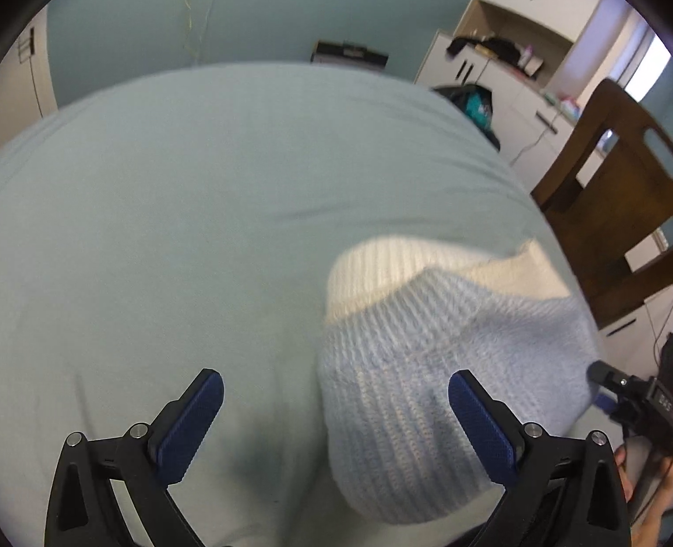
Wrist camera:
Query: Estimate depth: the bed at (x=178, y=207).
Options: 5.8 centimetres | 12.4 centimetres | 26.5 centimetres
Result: 26.5 centimetres
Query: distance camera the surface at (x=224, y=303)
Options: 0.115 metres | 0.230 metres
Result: 0.230 metres
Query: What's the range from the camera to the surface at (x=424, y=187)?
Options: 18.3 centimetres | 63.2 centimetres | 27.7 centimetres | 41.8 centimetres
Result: 41.8 centimetres
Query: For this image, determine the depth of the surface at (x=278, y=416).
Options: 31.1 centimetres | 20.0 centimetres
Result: 20.0 centimetres
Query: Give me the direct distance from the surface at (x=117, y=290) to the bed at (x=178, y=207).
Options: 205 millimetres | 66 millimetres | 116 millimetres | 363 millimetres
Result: 116 millimetres
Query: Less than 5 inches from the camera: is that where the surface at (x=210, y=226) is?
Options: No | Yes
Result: No
